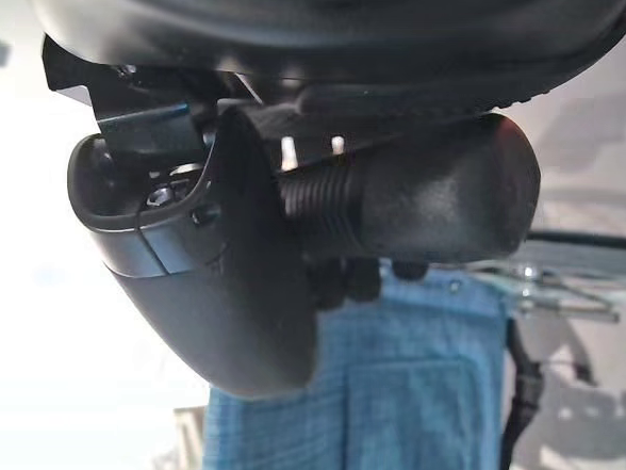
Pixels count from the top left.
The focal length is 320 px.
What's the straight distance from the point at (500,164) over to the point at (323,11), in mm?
around 48 mm
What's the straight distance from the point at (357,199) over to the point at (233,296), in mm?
around 35 mm
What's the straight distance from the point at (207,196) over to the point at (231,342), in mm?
around 36 mm
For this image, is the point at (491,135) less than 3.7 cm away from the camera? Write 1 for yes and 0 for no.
0
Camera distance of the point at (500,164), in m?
around 0.069 m
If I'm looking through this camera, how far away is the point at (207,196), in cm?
around 6.1 cm
